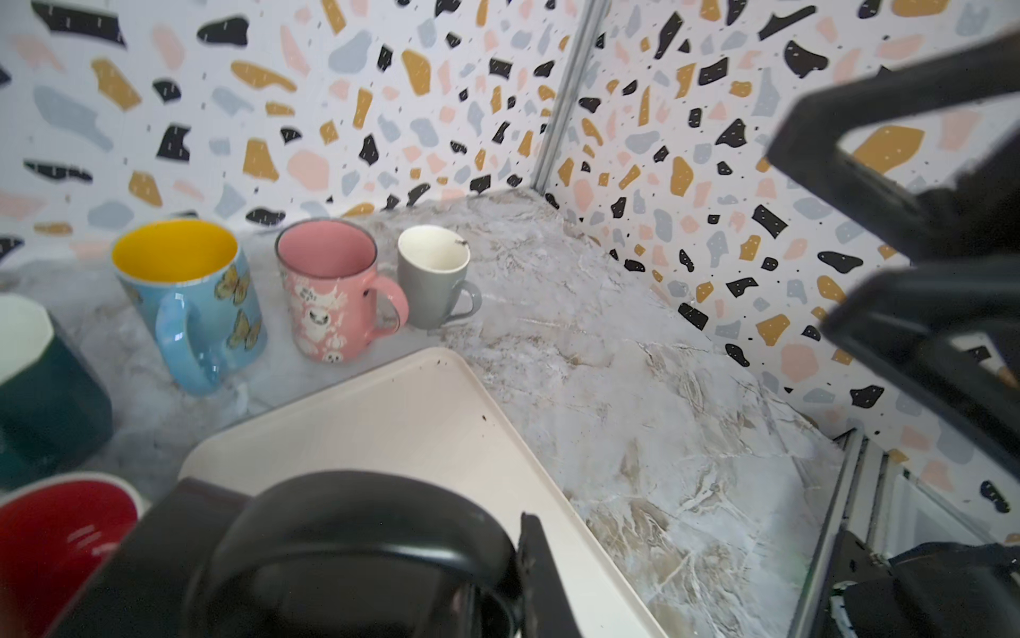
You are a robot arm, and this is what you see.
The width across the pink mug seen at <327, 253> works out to 9.2 cm.
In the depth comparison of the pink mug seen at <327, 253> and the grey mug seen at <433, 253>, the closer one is the pink mug.
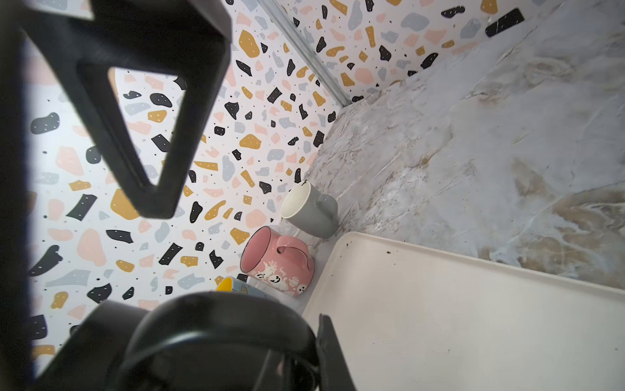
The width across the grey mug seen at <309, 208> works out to 7.8 cm.
